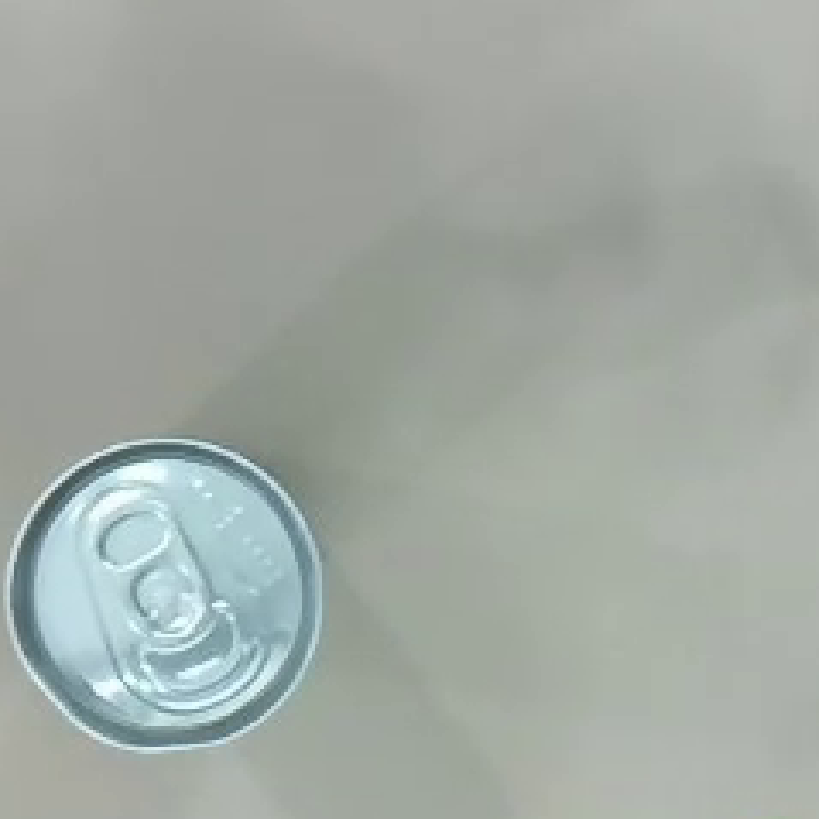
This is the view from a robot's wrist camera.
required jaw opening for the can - 5.2 centimeters
